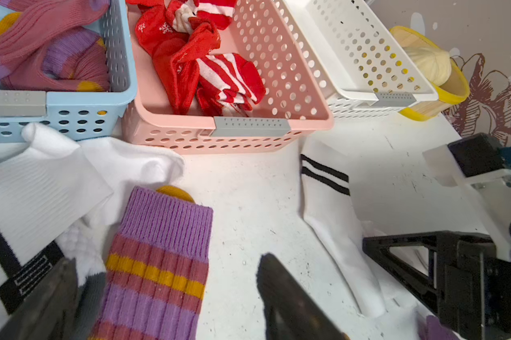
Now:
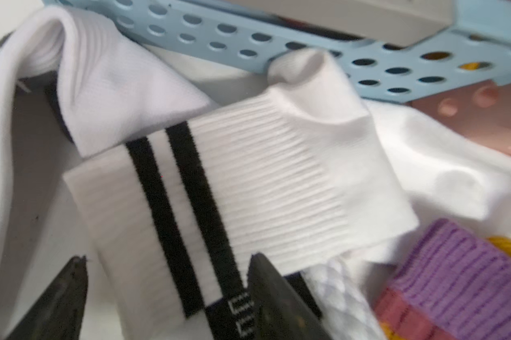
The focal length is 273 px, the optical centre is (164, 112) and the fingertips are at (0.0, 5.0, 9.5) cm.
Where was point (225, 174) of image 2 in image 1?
out of view
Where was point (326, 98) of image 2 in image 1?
[50, 145]
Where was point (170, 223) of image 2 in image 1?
out of view
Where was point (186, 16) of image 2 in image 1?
out of view
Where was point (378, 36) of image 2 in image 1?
[31, 114]
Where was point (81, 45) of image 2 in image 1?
out of view
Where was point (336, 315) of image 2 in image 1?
[70, 253]
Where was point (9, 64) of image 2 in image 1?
out of view
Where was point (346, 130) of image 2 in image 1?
[68, 159]
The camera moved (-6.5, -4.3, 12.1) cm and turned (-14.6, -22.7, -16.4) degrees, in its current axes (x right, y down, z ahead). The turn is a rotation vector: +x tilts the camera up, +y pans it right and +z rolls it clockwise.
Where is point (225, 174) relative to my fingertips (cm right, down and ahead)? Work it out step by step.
Match in image 1: out of view, so can't triangulate
Estimated depth ≈ 11.6 cm
Right of the camera = (x − centre x) × depth ÷ focal length = (225 − 164) × 11.6 ÷ 273 = 2.6 cm
Down from the camera = (y − centre y) × depth ÷ focal length = (174 − 112) × 11.6 ÷ 273 = 2.6 cm
Offset = (right, down, depth) − fingertips = (2.6, 2.6, 11.6) − (0.0, 5.0, 9.5) = (2.6, -2.4, 2.1) cm
Would the fingertips close on that exact spot? no
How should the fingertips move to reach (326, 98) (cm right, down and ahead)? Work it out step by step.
Match in image 1: (50, 145)
Lens distortion: small
Without the rotation = (50, 145) rotated by (14.6, 22.7, 16.4) degrees = (168, 59)
Parallax in x = 168 − 326 = -158 px
Pixels from centre = 168 − 164 = 4 px
Depth = (focal length × move right − pixels from centre × move ahead) ÷ parallax = (273 × (-6.5) − 4 × 12.1) ÷ (-158) = (-1774.5 − 48.4) ÷ (-158) = -1822.9 ÷ (-158) = 11.5 cm
Right of the camera = (x − centre x) × depth ÷ focal length = (326 − 164) × 11.5 ÷ 273 = 6.8 cm
Down from the camera = (y − centre y) × depth ÷ focal length = (98 − 112) × 11.5 ÷ 273 = -0.6 cm
Offset = (right, down, depth) − fingertips = (6.8, -0.6, 11.5) − (0.0, 5.0, 9.5) = (6.8, -5.6, 2.0) cm
Would the fingertips close on that exact spot? no
